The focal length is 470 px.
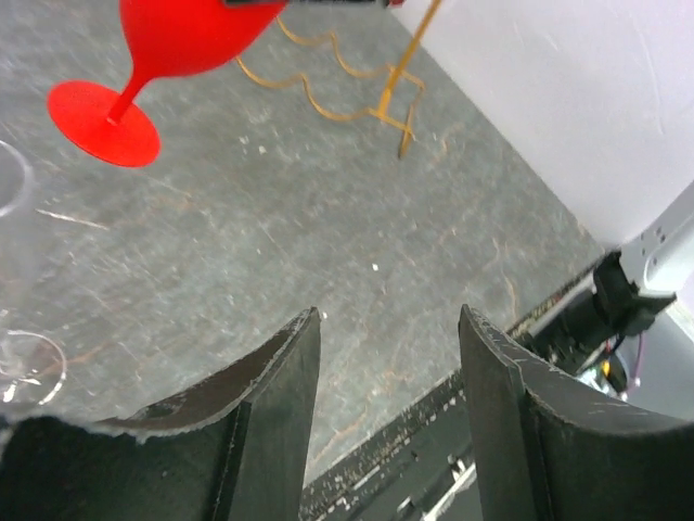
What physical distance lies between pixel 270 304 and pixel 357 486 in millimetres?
187

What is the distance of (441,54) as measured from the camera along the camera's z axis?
38.42 inches

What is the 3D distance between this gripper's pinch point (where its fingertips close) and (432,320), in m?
0.407

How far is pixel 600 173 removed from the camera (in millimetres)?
808

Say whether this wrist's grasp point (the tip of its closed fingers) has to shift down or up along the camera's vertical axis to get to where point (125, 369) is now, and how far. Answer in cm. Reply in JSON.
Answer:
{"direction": "down", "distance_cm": 6.8}

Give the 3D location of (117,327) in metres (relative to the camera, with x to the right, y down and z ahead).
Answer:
(-0.188, 0.055, 0.408)

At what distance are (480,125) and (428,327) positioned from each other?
490mm

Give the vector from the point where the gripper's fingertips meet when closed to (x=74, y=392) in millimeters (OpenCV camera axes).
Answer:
(-215, 79, 221)

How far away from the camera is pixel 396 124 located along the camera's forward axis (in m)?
0.747

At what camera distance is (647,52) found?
0.698 meters

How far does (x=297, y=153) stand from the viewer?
614mm

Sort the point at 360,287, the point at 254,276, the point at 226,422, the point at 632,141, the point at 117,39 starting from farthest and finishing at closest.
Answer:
the point at 632,141 → the point at 117,39 → the point at 360,287 → the point at 254,276 → the point at 226,422

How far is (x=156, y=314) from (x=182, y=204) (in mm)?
128

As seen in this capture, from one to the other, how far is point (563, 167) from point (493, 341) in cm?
85.7

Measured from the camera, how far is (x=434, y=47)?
982 mm

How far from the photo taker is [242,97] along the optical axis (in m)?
0.635

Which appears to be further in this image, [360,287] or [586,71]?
[586,71]

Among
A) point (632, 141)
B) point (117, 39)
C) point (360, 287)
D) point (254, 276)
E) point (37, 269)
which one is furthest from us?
point (632, 141)

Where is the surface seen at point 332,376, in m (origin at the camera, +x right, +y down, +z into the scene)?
(-0.013, 0.111, 0.455)

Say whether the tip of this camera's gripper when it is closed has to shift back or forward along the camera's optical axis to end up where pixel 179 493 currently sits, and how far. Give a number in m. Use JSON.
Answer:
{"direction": "back", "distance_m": 0.093}

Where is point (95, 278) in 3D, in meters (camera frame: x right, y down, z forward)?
(-0.213, 0.015, 0.425)

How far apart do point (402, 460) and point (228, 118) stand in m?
0.446

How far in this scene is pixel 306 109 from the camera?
675mm

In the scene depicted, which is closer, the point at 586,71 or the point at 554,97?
the point at 586,71

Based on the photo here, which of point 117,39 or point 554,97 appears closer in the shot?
point 117,39

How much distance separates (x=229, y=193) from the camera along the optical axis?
1.753 feet

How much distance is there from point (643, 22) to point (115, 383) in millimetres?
857
